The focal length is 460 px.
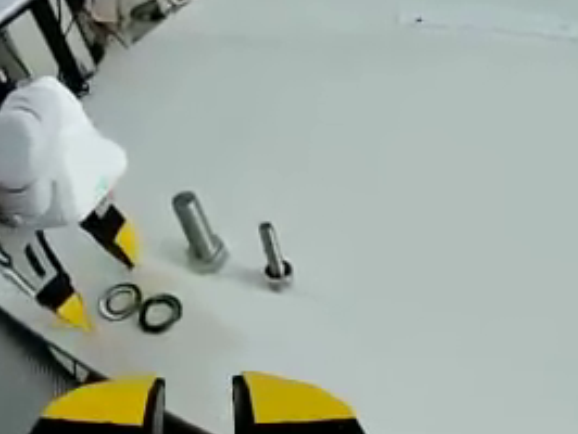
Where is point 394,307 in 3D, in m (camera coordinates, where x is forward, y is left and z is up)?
(0.308, -0.074, -0.062)

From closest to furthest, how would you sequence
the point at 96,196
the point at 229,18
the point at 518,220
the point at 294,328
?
the point at 96,196, the point at 294,328, the point at 518,220, the point at 229,18

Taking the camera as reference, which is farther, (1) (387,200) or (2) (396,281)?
(1) (387,200)

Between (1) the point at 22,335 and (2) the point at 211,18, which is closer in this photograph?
(1) the point at 22,335

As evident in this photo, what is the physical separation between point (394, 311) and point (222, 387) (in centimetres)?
12.4

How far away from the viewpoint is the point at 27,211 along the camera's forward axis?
198mm

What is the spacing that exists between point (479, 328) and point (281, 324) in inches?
5.38

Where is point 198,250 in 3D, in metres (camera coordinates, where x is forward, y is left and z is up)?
(0.346, 0.068, -0.026)

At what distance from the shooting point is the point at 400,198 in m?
0.378

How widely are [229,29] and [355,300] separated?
55.9cm

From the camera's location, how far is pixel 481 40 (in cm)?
54.4

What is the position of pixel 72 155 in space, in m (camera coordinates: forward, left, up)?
(0.205, 0.105, 0.030)

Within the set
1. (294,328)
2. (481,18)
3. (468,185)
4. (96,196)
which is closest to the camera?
(96,196)

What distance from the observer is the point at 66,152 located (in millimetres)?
201

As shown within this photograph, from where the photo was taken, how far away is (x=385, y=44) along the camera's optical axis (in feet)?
1.895

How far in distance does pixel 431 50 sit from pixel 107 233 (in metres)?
0.449

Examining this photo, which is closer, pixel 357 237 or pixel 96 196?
pixel 96 196

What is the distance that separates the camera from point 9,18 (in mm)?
543

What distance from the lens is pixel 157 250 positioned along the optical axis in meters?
0.382

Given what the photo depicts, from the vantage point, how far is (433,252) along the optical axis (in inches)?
13.12

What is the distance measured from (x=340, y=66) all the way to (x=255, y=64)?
0.121 m

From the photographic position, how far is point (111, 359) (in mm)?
309

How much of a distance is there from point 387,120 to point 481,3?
0.358m
